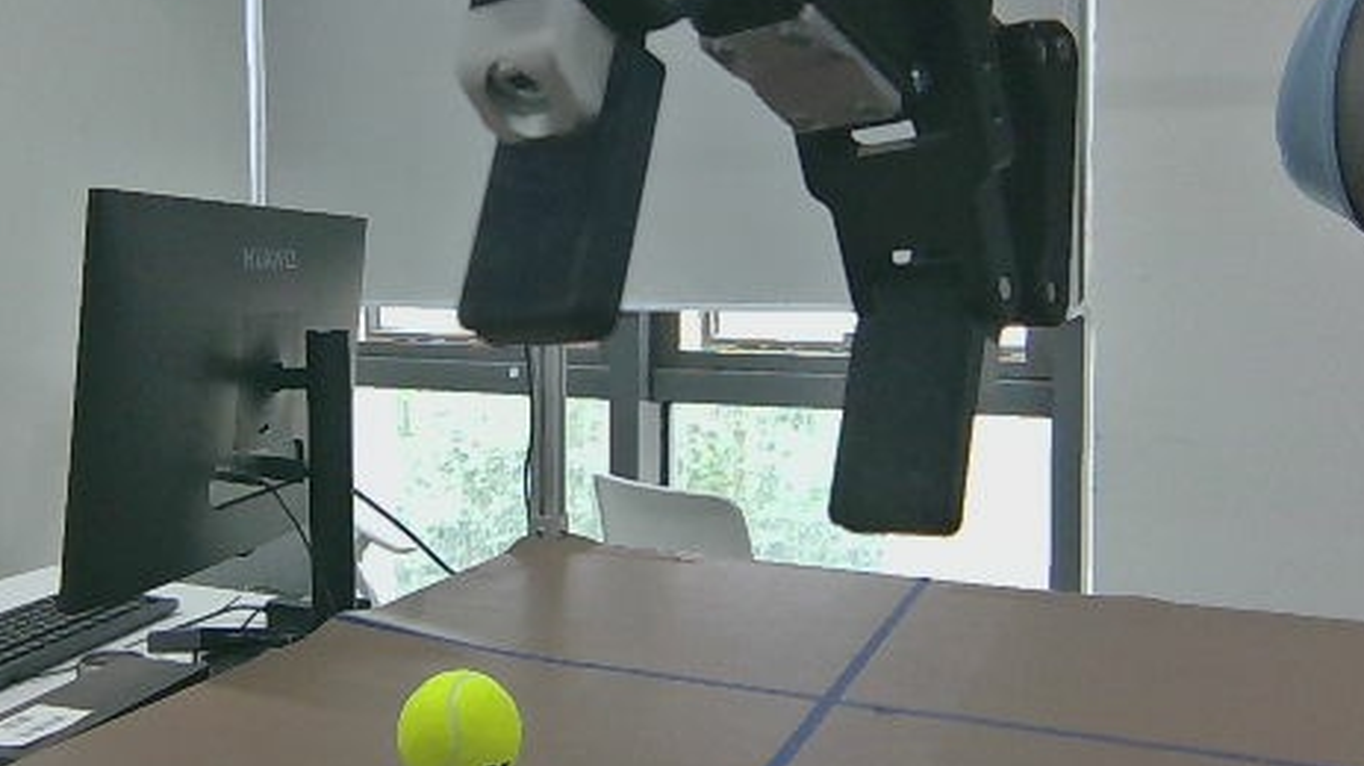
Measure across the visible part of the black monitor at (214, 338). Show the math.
True span ~ 31.1 cm
Edge pixels: (207, 566), (219, 204)
Apparent span = sqrt((219 - 207)**2 + (566 - 204)**2) = 362 px
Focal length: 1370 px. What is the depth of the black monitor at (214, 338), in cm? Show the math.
Distance from the camera = focal length * true span / apparent span = 1370 * 31.1 / 362 = 117.7 cm
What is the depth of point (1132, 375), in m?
2.302
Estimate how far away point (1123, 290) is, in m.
2.305
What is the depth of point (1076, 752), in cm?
82.4
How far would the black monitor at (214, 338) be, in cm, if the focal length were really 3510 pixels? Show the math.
Distance from the camera = focal length * true span / apparent span = 3510 * 31.1 / 362 = 301.5 cm
